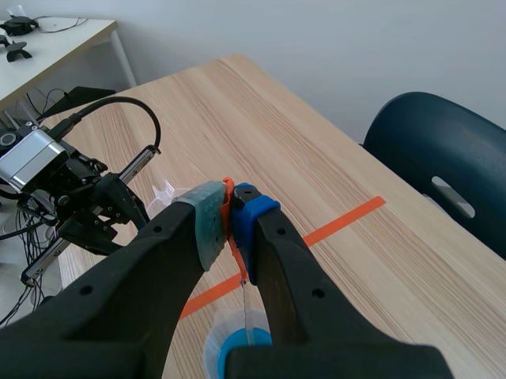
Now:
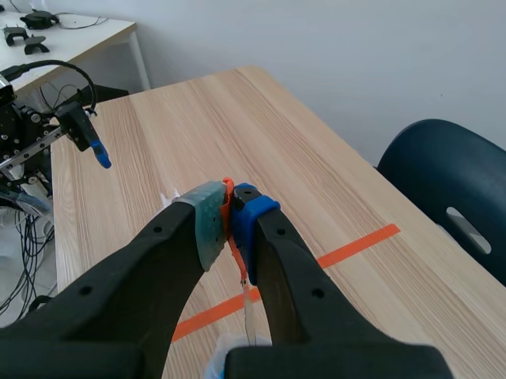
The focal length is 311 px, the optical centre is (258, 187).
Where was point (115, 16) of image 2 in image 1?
[94, 15]
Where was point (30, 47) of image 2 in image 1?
[12, 54]
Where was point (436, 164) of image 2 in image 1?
[418, 136]
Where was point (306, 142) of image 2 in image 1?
[291, 125]
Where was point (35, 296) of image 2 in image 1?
[43, 298]
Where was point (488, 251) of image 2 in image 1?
[472, 215]
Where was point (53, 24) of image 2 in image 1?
[33, 28]
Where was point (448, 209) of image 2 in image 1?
[434, 179]
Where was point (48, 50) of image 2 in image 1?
[31, 56]
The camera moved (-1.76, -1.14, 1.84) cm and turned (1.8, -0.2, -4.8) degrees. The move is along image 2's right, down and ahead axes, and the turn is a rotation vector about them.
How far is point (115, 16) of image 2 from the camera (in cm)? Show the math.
In image 1: (94, 15)
Lens distortion: small
Without the rotation = (94, 15) rotated by (-1.8, 0.2, 4.8) degrees = (112, 15)
Disparity in x = 112 - 115 = -3 px, too small to triangulate
Estimated depth ≈ 123.3 cm
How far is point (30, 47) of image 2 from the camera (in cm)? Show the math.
In image 1: (12, 54)
Lens distortion: small
Without the rotation = (12, 54) rotated by (-1.8, 0.2, 4.8) degrees = (28, 46)
Disparity in x = 28 - 30 = -2 px, too small to triangulate
Estimated depth ≈ 102.4 cm
